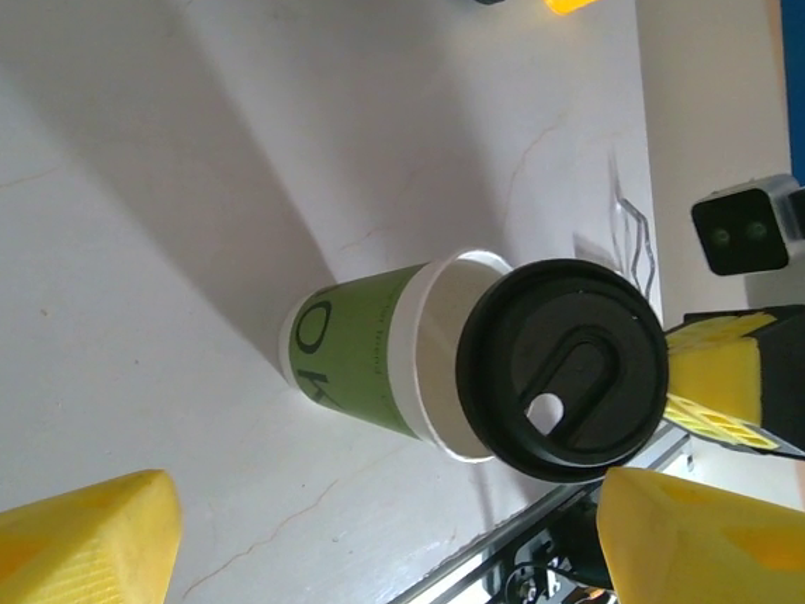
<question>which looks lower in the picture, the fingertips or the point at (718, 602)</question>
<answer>the point at (718, 602)</answer>
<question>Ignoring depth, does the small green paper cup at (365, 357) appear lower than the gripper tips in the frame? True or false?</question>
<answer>false</answer>
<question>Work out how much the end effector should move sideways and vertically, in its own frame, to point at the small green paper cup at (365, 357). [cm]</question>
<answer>left 0.8 centimeters; down 4.9 centimeters</answer>
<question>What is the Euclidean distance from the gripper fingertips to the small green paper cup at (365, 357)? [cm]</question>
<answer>13.2 centimeters</answer>
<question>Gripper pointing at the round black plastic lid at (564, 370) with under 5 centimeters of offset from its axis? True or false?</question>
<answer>false</answer>
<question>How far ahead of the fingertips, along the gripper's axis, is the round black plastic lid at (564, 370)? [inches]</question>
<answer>3.9 inches</answer>
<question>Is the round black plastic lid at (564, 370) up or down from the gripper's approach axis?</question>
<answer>down</answer>
